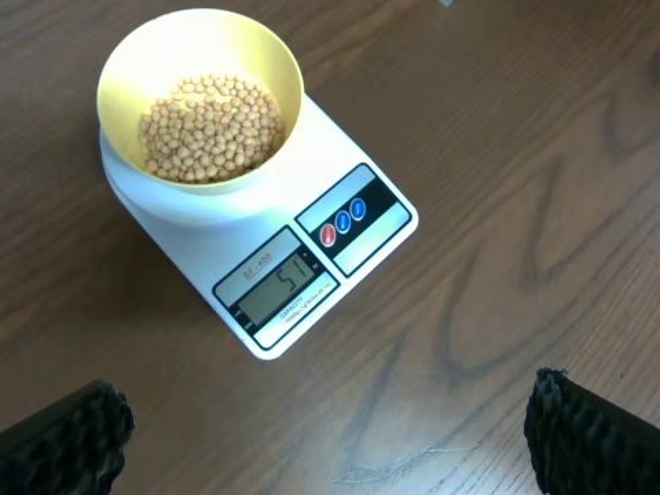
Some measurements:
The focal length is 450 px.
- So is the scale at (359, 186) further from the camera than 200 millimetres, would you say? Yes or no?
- yes
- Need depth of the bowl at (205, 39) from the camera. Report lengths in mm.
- 289 millimetres
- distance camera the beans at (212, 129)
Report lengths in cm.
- 29.6 centimetres
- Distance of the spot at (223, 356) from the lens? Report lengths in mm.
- 300 millimetres
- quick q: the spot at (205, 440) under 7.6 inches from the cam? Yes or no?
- no
